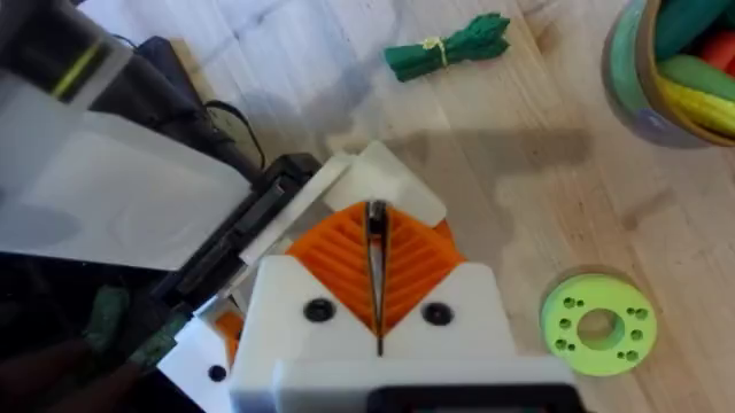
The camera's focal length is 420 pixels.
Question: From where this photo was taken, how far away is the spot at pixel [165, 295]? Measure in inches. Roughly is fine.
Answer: 8 inches from the camera.

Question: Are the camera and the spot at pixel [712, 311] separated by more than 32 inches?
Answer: Nope

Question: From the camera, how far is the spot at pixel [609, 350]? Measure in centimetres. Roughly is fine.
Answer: Depth: 35 centimetres.

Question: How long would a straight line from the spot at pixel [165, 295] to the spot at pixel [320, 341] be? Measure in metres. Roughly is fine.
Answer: My estimate is 0.13 metres.

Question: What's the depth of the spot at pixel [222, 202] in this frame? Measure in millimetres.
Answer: It's 193 millimetres away.

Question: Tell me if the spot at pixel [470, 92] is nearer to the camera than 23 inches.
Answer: Yep

